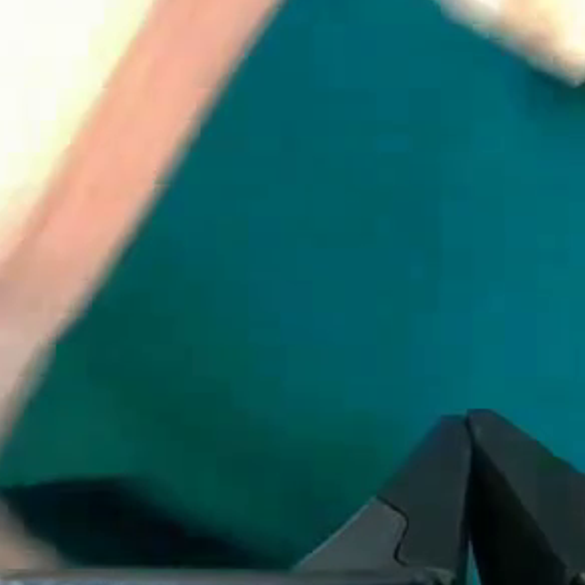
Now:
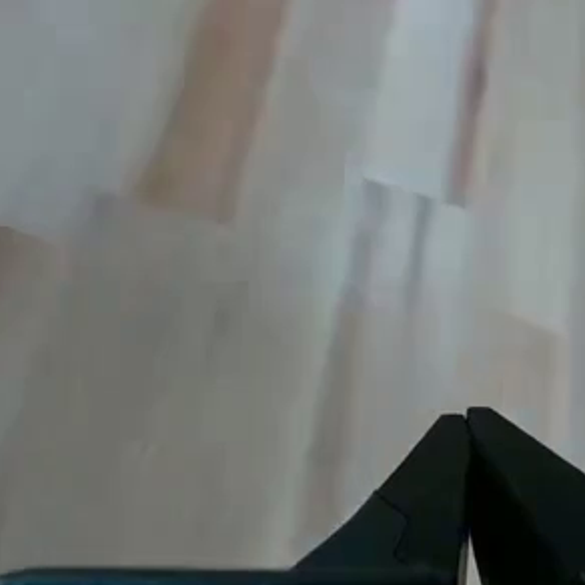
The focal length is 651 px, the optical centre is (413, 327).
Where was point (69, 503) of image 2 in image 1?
out of view
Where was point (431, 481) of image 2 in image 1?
on the gripper
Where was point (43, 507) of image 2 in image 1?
out of view
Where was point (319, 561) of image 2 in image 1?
on the gripper
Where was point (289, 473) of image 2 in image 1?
out of view
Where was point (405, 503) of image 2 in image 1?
on the gripper
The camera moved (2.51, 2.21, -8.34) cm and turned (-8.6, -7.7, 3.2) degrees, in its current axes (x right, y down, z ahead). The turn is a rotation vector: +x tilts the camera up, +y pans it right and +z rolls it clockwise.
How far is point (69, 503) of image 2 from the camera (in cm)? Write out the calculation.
Same point in image 1: out of view, so can't triangulate
Depth by eye ≈ 18.5 cm
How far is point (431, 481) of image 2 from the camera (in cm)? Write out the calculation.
Same point in image 1: it moves with the camera, so can't triangulate
Depth by eye ≈ 7.6 cm
